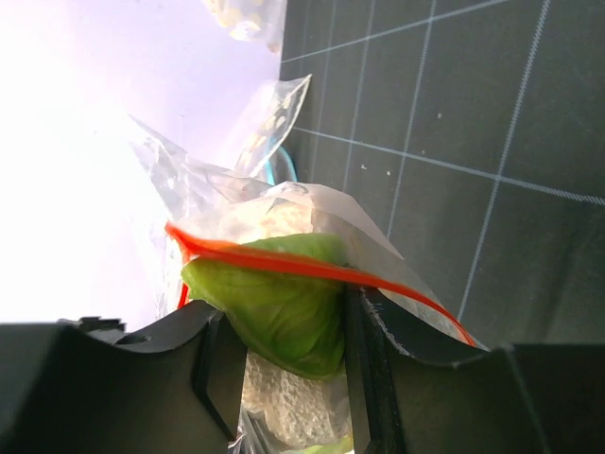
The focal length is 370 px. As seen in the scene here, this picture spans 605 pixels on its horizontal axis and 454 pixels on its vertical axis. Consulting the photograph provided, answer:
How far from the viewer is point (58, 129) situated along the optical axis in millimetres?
641

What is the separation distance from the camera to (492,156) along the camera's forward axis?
237 mm

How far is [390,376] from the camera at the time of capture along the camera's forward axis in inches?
2.65

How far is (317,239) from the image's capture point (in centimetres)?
12.2

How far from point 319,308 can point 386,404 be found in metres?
0.044

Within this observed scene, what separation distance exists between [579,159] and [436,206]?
0.356 feet

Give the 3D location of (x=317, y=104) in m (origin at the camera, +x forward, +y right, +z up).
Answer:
(0.511, 0.018, 0.169)

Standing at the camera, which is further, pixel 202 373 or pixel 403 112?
pixel 403 112

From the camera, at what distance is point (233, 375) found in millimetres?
92

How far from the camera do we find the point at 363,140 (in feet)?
1.288

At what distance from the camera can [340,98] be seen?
0.445 meters

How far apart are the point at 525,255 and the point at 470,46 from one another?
0.149 meters

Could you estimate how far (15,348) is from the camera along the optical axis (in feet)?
0.106

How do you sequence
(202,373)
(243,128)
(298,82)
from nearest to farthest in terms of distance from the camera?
1. (202,373)
2. (298,82)
3. (243,128)

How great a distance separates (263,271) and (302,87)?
491 mm

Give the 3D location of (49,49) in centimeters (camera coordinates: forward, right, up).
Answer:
(60.2, -41.8, 29.1)

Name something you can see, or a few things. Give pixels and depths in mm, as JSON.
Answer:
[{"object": "green pepper", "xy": [269, 301], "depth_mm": 108}]

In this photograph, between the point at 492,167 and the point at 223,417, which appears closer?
the point at 223,417
